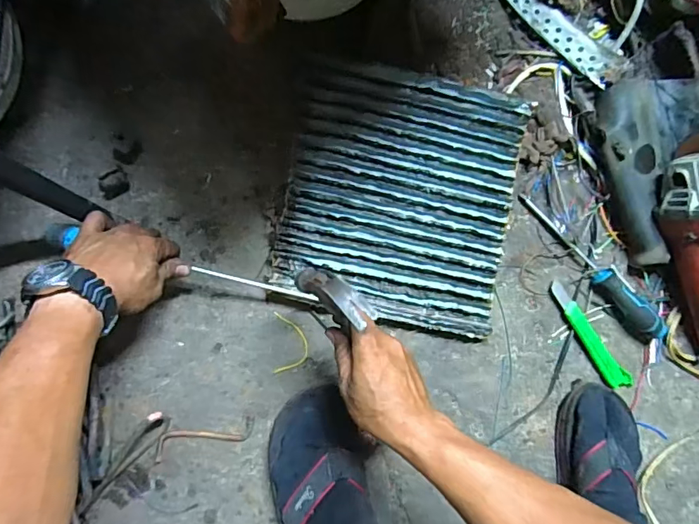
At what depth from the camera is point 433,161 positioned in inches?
23.04

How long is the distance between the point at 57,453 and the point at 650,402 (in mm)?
689

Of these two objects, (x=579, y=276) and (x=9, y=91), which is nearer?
(x=9, y=91)

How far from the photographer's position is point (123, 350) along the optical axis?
55.7 centimetres

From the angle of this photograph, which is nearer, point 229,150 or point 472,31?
point 229,150

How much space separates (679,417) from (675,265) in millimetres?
210

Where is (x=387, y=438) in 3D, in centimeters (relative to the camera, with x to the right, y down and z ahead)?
(3.4, 15.6, 41.6)

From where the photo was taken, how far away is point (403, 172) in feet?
1.906

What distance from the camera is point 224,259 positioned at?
582 millimetres

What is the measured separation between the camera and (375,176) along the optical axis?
57.5 cm

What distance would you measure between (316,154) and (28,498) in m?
0.416

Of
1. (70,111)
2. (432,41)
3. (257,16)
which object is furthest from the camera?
(432,41)

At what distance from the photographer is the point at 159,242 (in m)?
0.484

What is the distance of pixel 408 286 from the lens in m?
0.581

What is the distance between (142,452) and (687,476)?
707mm

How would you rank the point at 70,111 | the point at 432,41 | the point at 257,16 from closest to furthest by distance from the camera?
the point at 257,16
the point at 70,111
the point at 432,41

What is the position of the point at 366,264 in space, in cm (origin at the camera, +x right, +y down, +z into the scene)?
(2.0, 0.3, 57.4)

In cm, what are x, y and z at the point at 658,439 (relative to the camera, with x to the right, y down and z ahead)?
(41.7, 23.9, 63.8)

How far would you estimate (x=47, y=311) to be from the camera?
0.376 m

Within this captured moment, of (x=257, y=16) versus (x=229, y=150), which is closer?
(x=257, y=16)

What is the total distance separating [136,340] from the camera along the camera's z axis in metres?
0.562

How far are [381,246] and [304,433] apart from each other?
0.236 m

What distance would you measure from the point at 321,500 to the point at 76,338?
0.306m
